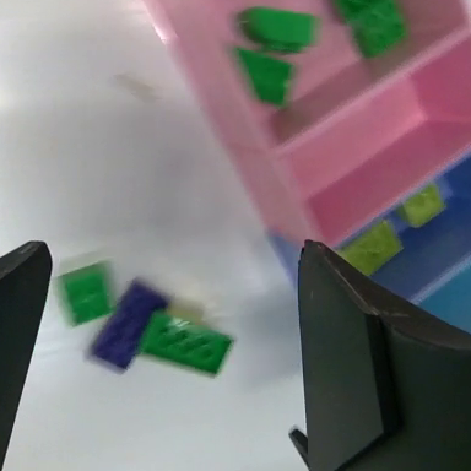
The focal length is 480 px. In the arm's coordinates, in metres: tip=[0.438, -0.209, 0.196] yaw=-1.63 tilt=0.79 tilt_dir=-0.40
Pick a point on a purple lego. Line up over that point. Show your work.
Purple lego: pixel (117, 345)
Spot straight below the gripper: (79, 186)
Gap right in the image ≈ 0.023 m
Gap up in the image ≈ -0.113 m
Image right, in the arm's axes = (cos(yaw), sin(yaw)) = (cos(-1.63), sin(-1.63)) = (-0.059, -0.998)
Image up, in the arm's axes = (-sin(yaw), cos(yaw)) = (0.998, -0.059)
Move = gap right · image right + gap up · image up = 0.023 · (-0.059, -0.998) + (-0.113) · (0.998, -0.059) = (-0.114, -0.016) m
Target = tip + move = (0.438, -0.209) + (-0.114, -0.016) = (0.324, -0.225) m
Length of the move = √((-0.114)² + (-0.016)²) = 0.115 m
Already lined up (within 0.02 m)? 0.115 ≥ 0.02, so no
